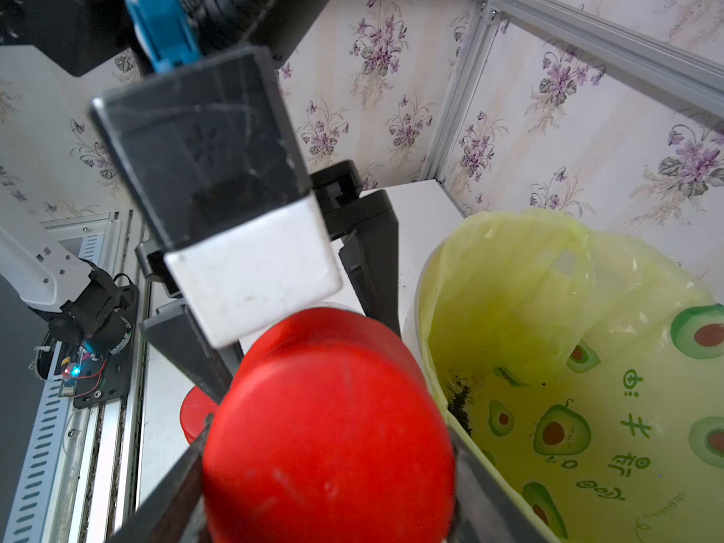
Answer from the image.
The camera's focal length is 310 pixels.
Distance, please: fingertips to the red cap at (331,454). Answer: 1.0in.
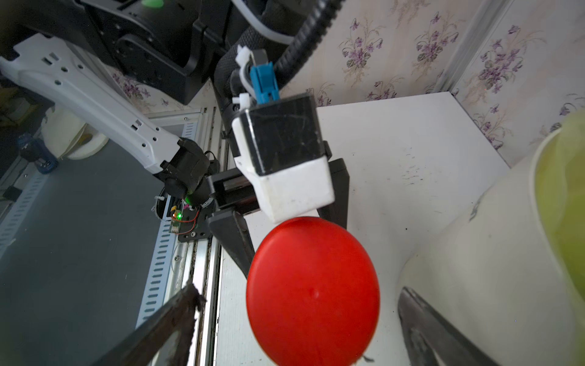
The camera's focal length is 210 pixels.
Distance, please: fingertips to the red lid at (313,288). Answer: 0.4in.
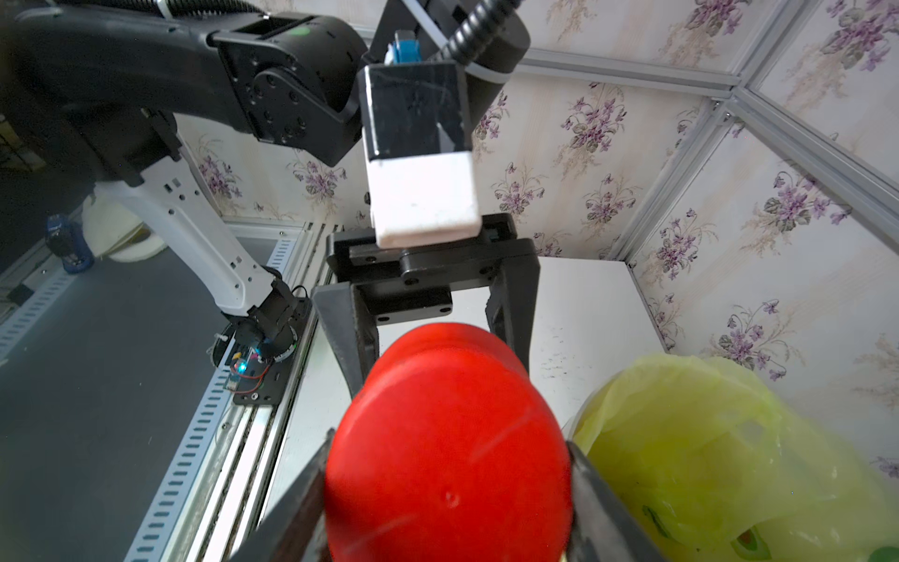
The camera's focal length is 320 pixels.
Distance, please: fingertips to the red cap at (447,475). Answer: 1.2in.
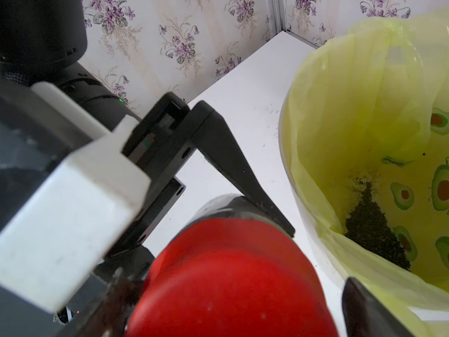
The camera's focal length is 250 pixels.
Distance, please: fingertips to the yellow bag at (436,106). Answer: 13.3in.
